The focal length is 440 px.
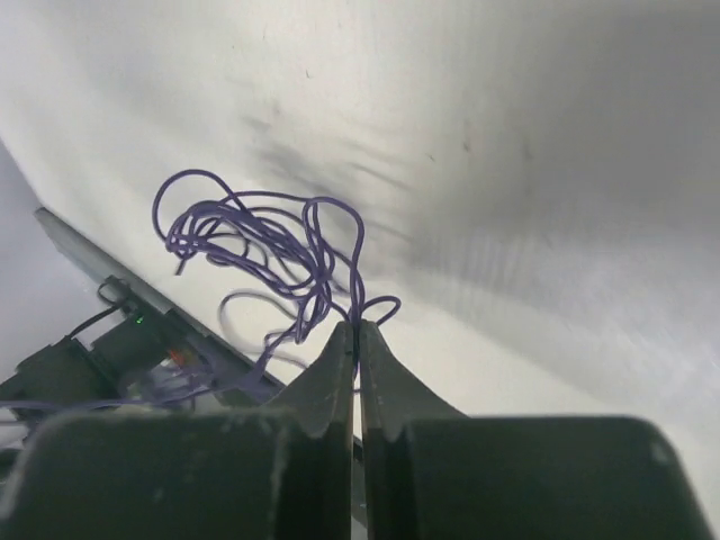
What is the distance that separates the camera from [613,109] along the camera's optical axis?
0.303 feet

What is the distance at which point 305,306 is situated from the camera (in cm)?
22.1

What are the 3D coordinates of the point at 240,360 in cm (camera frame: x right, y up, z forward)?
(-10.7, -7.5, 38.7)

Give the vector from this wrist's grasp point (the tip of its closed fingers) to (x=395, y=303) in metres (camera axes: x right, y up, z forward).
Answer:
(0.016, 0.006, 0.035)

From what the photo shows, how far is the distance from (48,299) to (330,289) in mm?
691

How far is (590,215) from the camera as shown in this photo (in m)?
0.11

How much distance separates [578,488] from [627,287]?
3.95 inches

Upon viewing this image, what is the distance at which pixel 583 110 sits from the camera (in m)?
0.10

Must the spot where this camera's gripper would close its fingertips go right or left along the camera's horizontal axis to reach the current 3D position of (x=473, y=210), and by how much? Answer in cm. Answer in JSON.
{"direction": "right", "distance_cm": 3.5}

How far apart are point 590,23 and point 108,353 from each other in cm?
49.1

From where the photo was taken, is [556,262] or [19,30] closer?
[556,262]

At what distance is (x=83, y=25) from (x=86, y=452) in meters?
0.27

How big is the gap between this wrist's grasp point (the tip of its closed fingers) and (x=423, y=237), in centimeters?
3.8

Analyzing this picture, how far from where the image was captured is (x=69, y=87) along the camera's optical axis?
0.934ft

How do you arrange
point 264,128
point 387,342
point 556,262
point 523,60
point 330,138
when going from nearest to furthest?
point 523,60 → point 556,262 → point 330,138 → point 264,128 → point 387,342

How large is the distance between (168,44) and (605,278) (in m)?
0.19

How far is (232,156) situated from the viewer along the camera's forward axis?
20.3 cm

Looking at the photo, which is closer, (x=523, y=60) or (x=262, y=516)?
(x=262, y=516)

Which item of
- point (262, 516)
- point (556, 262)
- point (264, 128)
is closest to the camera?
point (262, 516)

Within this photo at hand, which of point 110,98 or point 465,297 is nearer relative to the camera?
point 465,297

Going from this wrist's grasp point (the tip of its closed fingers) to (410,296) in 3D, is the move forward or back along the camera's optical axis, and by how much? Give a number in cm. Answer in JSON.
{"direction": "forward", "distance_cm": 2.7}

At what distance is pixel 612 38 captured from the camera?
0.281 feet

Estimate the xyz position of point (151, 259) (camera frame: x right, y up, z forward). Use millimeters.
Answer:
(-189, 15, 393)

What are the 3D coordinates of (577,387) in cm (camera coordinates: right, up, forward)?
(7.2, -3.7, 14.5)

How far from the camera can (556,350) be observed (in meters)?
0.14

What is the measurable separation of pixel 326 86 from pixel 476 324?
97 millimetres

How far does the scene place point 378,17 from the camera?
115mm
